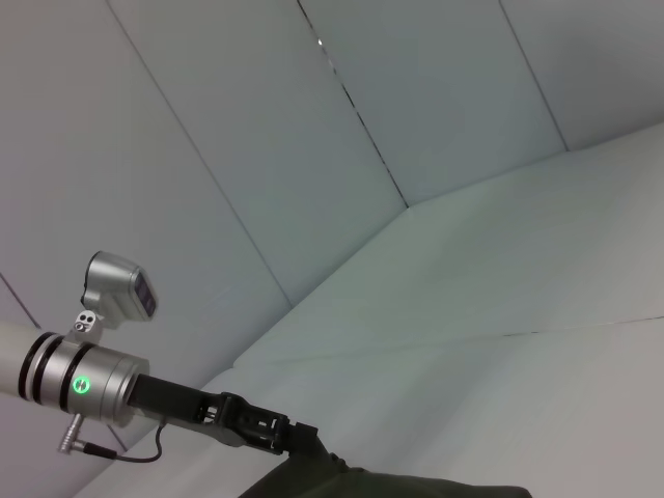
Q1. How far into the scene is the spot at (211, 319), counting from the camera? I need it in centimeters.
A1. ~109.7 cm

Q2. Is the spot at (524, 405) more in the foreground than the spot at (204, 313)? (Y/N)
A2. Y

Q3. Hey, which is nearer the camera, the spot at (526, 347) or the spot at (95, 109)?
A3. the spot at (526, 347)

